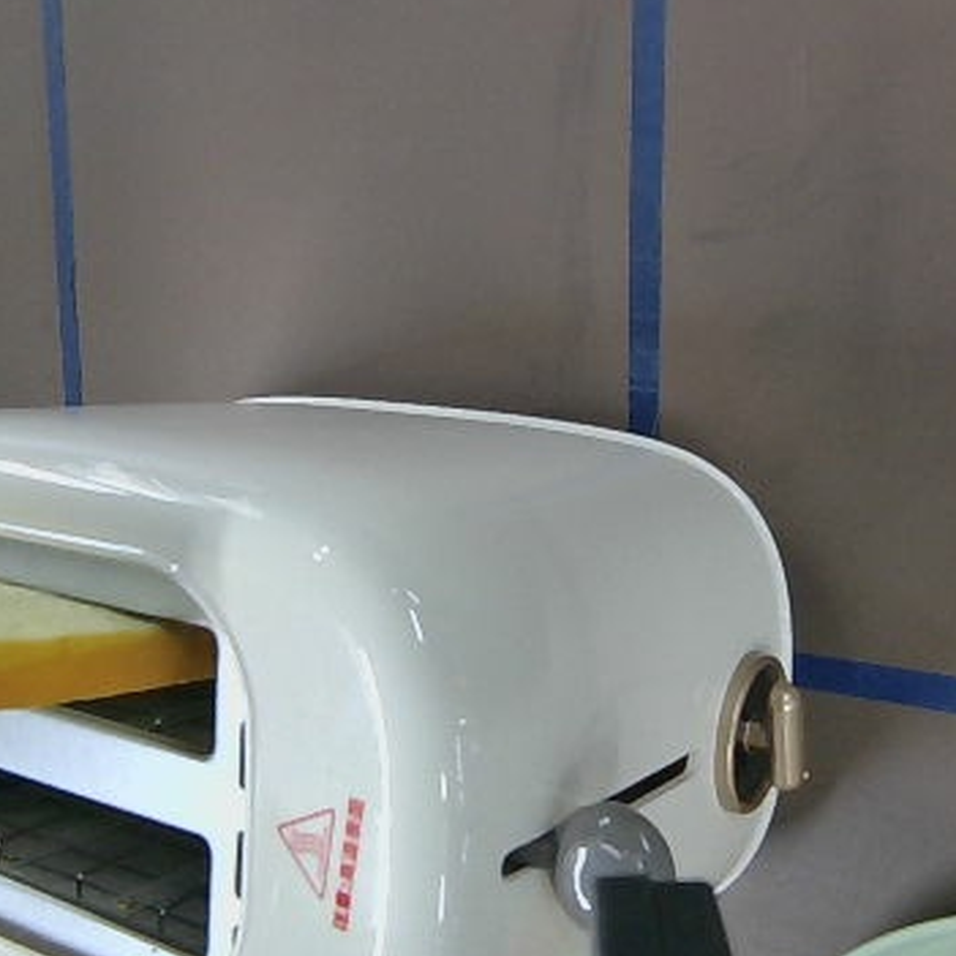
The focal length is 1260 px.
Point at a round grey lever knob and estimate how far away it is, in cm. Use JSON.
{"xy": [603, 840], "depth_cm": 22.2}
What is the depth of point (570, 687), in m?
0.241
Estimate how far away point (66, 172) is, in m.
0.473
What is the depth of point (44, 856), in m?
0.299
